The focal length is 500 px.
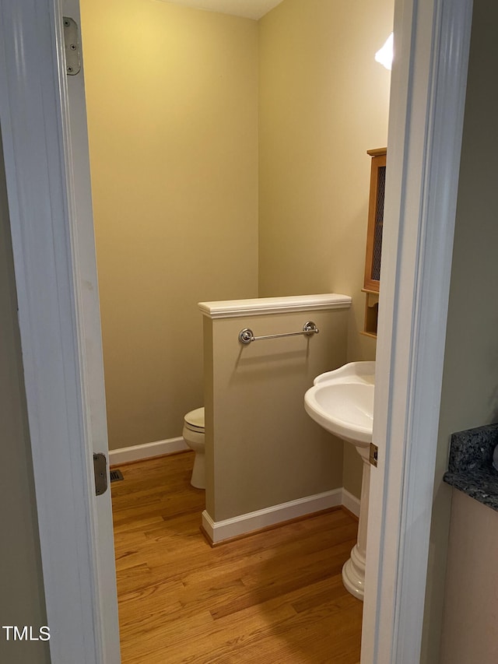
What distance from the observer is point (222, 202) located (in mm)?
3297

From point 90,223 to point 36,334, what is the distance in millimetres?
209

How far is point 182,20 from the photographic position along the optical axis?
296 cm

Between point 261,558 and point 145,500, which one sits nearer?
point 261,558

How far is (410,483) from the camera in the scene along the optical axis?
3.86 feet

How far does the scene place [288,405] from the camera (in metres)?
2.53

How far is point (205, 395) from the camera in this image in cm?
240

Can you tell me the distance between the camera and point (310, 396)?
1967 millimetres

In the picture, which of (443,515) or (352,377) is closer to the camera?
(443,515)

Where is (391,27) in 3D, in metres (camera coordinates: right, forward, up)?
(0.60, 2.11, 1.28)

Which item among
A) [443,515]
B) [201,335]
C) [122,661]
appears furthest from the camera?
[201,335]

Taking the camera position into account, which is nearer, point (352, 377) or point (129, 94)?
point (352, 377)

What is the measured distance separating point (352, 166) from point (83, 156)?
1849mm

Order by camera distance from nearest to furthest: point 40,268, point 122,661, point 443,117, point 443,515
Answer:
point 40,268
point 443,117
point 443,515
point 122,661

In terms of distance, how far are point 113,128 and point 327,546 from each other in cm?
255

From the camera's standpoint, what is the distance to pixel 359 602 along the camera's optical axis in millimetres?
2076

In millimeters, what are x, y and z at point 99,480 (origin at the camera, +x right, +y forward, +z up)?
(-273, 913, -271)

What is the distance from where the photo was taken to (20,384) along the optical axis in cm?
78

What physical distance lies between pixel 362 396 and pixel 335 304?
57 centimetres

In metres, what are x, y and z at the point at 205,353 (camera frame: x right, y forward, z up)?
(-0.21, 2.38, -0.10)

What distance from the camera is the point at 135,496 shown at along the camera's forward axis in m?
2.88

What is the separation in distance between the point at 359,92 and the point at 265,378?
141cm

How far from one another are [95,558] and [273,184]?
2674mm
